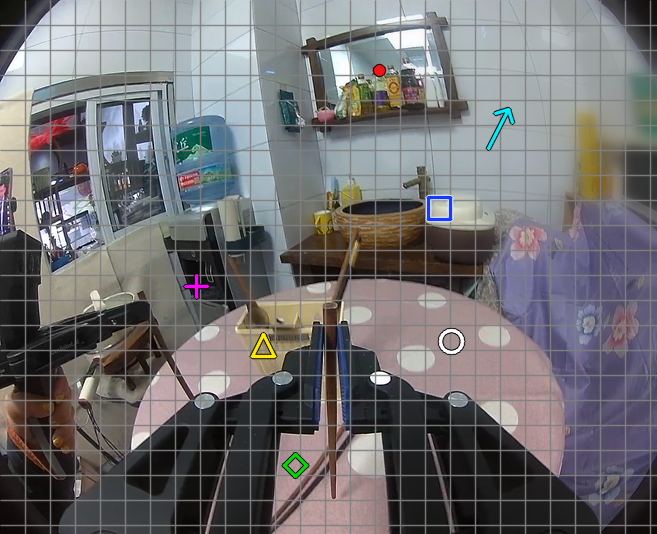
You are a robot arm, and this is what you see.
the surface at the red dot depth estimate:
91 centimetres
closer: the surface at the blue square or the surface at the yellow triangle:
The surface at the yellow triangle
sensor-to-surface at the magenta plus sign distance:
112 centimetres
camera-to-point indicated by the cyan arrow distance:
74 centimetres
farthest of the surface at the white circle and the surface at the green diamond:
The surface at the white circle
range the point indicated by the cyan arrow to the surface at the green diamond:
136 centimetres
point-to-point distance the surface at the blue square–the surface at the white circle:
41 centimetres
